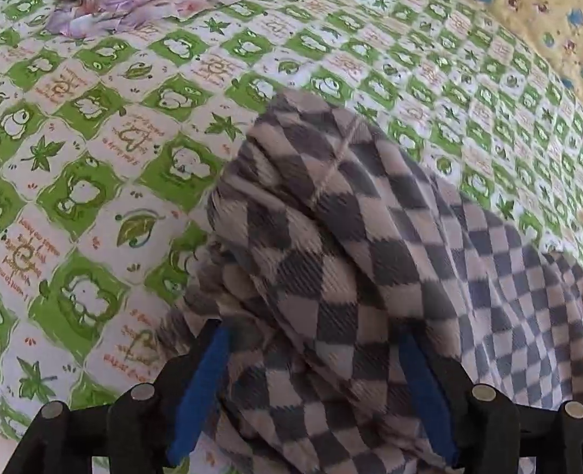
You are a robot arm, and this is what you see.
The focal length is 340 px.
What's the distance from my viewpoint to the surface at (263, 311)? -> 13.7 cm.
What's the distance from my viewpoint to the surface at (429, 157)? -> 27.0 cm.
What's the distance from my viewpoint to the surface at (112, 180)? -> 16.9 cm.
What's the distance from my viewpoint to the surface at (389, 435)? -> 12.5 cm.
